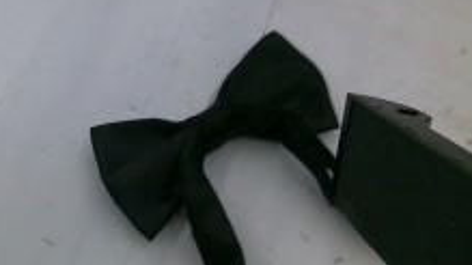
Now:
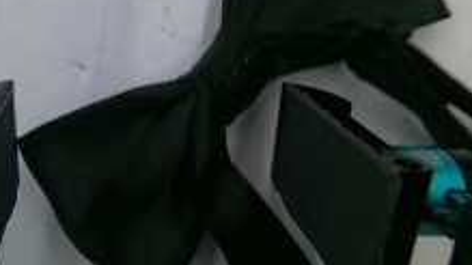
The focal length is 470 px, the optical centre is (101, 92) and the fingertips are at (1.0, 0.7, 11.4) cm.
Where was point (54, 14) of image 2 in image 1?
[127, 79]
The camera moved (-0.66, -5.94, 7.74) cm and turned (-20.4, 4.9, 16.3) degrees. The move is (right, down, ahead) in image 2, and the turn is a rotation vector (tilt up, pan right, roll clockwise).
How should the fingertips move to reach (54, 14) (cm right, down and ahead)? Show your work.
Match in image 1: (127, 79)
Lens distortion: small
Without the rotation = (127, 79) rotated by (20.4, -4.9, -16.3) degrees = (57, -97)
Shift in y = -97 - 14 = -111 px
Pixels from centre = -97 - 92 = -189 px
Depth = (focal length * move down - pixels from centre * move ahead) / shift = (470 * (-5.94) - (-189) * 7.74) / (-111) = (-2791.8 - (-1462.86)) / (-111) = -1328.94 / (-111) = 12.0 cm
Right of the camera = (x - centre x) * depth / focal length = (54 - 101) * 12.0 / 470 = -1.2 cm
Down from the camera = (y - centre y) * depth / focal length = (14 - 92) * 12.0 / 470 = -2.0 cm
From the fingertips = (right, down, depth) - fingertips = (-1.2, -2.0, 12.0) - (1.0, 0.7, 11.4) = (-2.2, -2.7, 0.6) cm
Between the fingers? no
